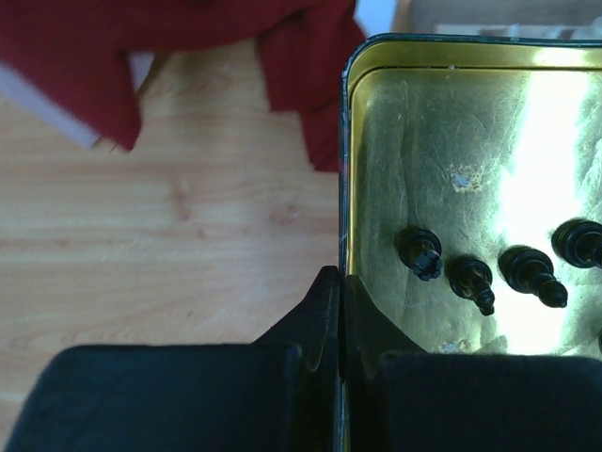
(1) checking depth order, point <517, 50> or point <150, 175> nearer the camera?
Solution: Point <517, 50> is the nearer one.
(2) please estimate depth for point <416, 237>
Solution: Approximately 16.4 cm.
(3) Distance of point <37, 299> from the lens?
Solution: Approximately 36.2 cm.
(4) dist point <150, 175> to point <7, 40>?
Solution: I'd say 18.2 cm.
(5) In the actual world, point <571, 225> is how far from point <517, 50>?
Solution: ~7.4 cm
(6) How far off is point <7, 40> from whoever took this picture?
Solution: Approximately 17.4 cm.
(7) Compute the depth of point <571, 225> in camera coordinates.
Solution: It's roughly 15.8 cm from the lens.
